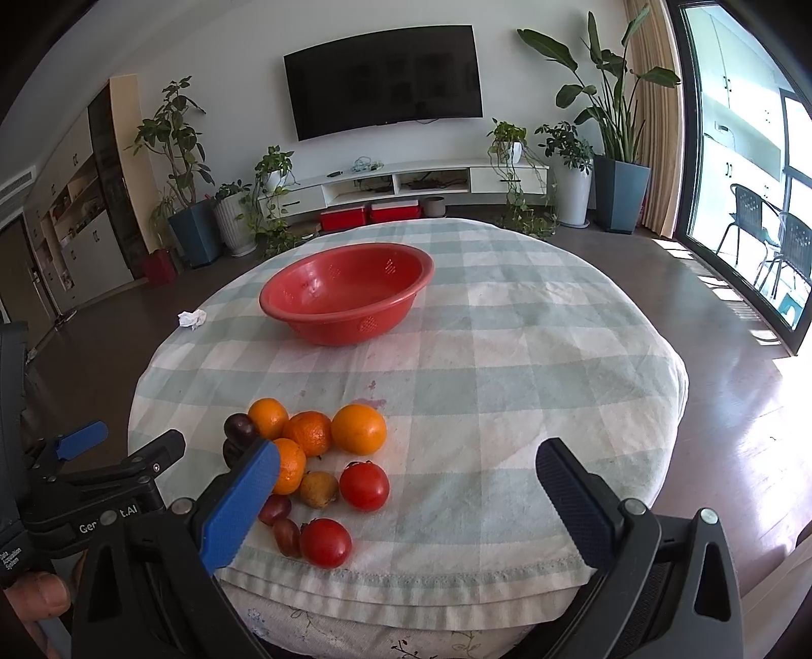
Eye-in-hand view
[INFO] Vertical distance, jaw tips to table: 8.7 cm
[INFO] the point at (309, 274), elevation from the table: 4.1 cm
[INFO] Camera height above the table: 19.8 cm
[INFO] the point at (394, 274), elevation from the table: 2.4 cm
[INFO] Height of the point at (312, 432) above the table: 2.6 cm
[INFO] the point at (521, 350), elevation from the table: 0.0 cm
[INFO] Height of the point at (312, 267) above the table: 4.6 cm
